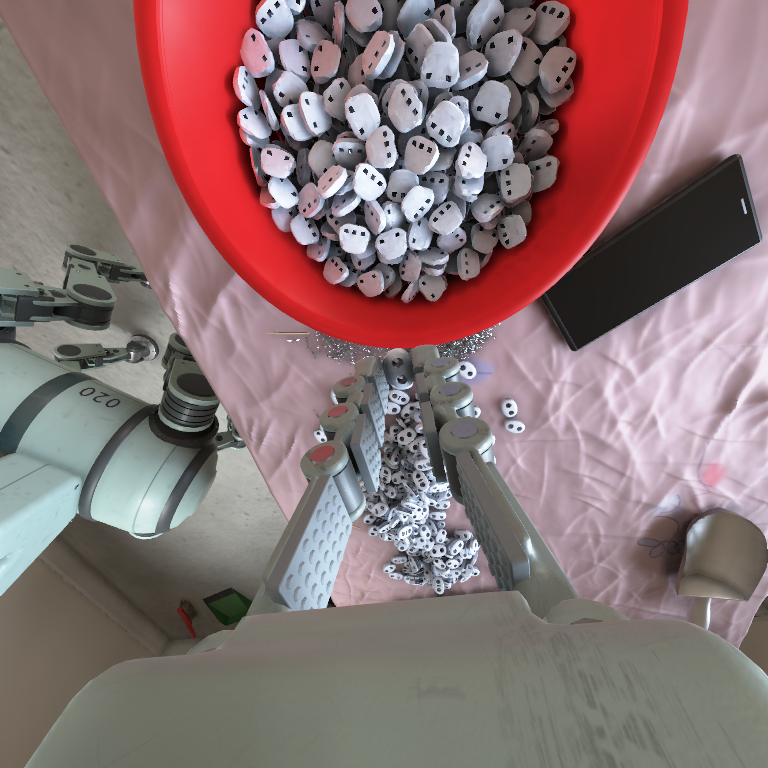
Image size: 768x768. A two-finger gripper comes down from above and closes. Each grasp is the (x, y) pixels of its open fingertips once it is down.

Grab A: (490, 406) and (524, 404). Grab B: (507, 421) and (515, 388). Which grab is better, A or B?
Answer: A

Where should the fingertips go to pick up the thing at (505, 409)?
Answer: [[489, 406], [526, 404]]

